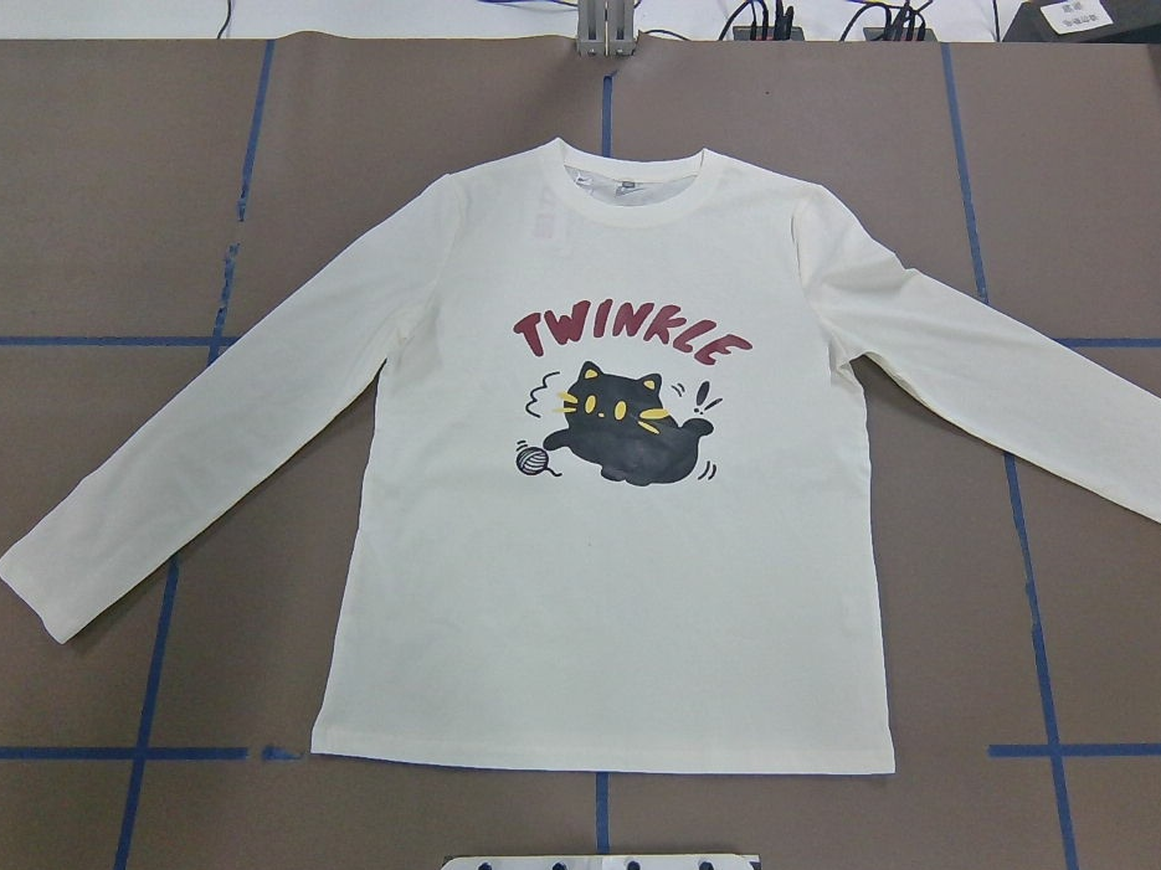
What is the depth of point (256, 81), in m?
1.018
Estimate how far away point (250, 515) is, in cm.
82.5
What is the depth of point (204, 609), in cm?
79.5
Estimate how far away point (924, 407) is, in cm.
86.7
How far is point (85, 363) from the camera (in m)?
0.886
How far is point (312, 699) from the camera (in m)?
0.767
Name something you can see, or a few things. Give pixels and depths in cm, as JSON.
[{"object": "aluminium frame post", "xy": [605, 27], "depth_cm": 99.1}]
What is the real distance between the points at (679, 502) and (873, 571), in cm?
19.2
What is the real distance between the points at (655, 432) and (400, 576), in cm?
27.8
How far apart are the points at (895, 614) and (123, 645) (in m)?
0.702
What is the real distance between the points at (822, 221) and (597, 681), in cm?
54.1
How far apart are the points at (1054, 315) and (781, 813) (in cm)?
57.9
